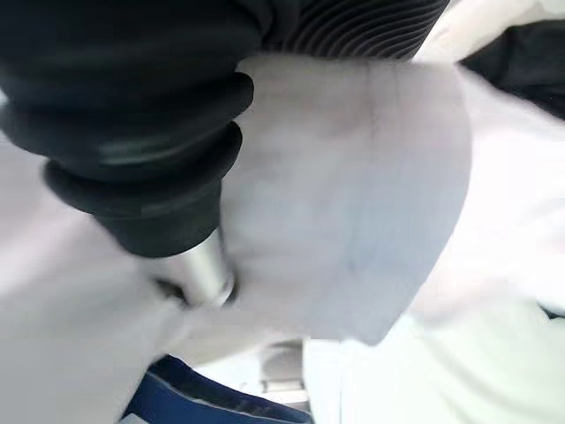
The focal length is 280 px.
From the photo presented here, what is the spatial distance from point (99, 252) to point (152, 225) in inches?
1.48

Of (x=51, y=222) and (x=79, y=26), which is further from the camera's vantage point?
(x=51, y=222)

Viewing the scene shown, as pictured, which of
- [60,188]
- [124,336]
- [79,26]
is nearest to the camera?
[79,26]

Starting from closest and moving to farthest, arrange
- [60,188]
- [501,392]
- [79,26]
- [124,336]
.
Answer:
[79,26]
[60,188]
[124,336]
[501,392]

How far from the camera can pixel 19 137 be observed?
0.05 meters

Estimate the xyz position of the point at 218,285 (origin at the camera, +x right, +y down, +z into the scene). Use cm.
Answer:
(-1.8, 1.9, 9.0)

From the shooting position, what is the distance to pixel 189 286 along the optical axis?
8.6 cm

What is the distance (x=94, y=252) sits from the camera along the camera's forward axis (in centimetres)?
9.1

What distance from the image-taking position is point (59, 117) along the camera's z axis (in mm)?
47

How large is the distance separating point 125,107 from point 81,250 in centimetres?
6.6

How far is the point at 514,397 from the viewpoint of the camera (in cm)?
38.9

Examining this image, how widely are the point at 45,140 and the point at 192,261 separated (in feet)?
0.14

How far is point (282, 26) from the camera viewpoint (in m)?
0.07

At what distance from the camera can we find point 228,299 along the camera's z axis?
0.10 meters

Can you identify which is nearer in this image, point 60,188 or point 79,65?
point 79,65

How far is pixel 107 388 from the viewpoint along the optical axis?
88 millimetres

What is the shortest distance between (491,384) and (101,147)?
0.58 metres

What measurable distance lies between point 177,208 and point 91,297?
54 mm

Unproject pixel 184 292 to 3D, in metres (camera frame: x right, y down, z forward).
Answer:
(-0.028, 0.021, 0.089)

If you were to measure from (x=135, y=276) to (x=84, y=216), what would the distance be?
2.7cm

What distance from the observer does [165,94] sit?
4.8cm

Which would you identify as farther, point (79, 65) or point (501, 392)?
point (501, 392)

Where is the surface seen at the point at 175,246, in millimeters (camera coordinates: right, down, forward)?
(-26, 6, 74)
